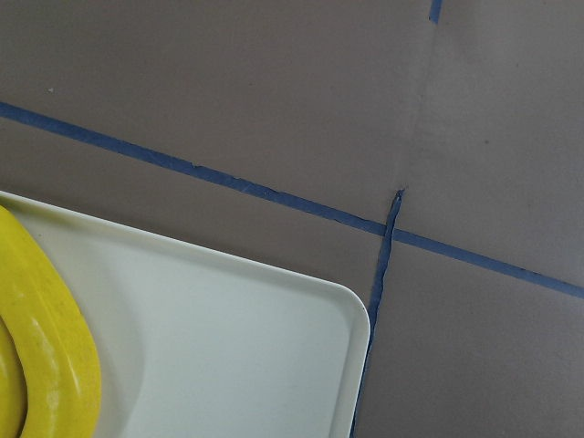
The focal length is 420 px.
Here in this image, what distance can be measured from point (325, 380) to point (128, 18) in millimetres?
313

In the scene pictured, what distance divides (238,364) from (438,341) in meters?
0.168

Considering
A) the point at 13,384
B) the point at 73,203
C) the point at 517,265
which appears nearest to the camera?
the point at 13,384

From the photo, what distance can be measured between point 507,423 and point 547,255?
155 millimetres

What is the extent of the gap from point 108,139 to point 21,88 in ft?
0.217

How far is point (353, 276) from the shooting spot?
0.342 m

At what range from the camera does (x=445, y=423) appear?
347 mm

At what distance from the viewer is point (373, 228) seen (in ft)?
1.155

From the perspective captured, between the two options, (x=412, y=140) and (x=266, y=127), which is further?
(x=412, y=140)

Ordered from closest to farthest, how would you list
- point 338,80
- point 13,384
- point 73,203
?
point 13,384 → point 73,203 → point 338,80

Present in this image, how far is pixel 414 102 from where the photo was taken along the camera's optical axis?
379 mm

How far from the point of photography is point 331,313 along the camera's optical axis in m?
0.330

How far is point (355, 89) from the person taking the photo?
14.34 inches

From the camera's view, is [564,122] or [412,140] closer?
[412,140]

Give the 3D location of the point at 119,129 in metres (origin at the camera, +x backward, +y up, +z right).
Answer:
(-0.309, 0.067, -0.125)

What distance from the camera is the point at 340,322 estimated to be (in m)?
0.332

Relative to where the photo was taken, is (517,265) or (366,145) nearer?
(366,145)

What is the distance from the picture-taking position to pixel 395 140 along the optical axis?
0.368m

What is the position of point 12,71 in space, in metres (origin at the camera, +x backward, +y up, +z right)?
(-0.294, 0.104, -0.195)

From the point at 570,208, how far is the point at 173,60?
0.388 metres

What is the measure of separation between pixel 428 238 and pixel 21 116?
32.5cm

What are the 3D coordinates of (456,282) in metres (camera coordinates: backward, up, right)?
(-0.367, -0.053, 0.142)

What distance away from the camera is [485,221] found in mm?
383
